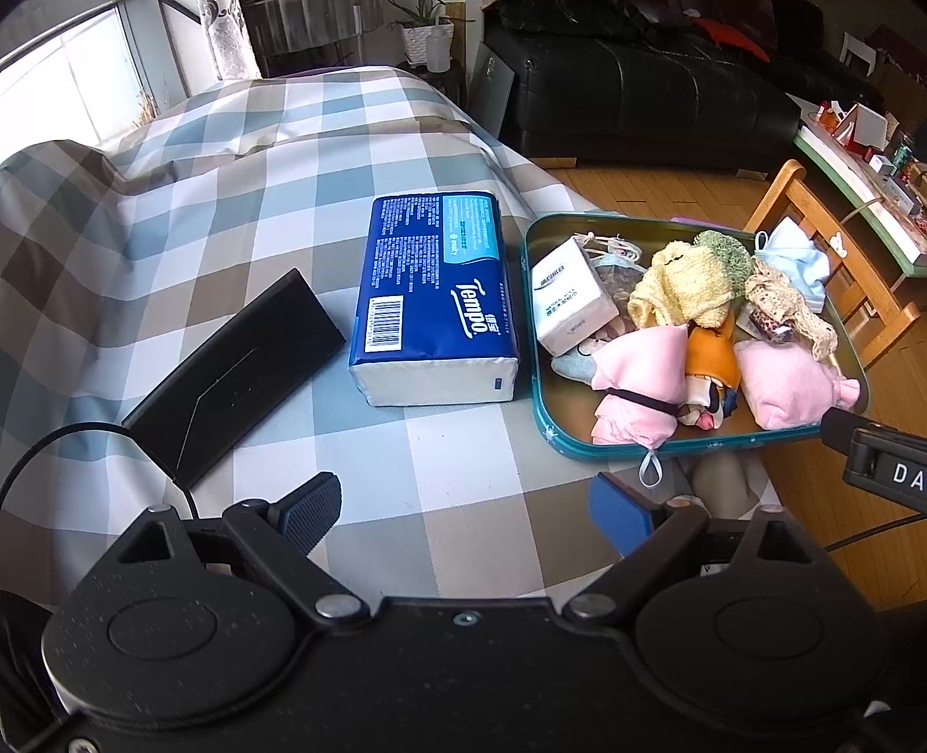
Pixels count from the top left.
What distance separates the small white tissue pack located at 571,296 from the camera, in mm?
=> 264 millimetres
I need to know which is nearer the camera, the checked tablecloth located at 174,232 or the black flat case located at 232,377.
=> the black flat case
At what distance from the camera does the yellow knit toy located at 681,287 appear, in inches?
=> 10.2 inches
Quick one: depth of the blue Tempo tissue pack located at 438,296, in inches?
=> 10.2 inches
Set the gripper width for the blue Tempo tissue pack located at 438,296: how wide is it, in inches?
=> 3.7 inches
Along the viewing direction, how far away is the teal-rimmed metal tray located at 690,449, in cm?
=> 24.8 centimetres
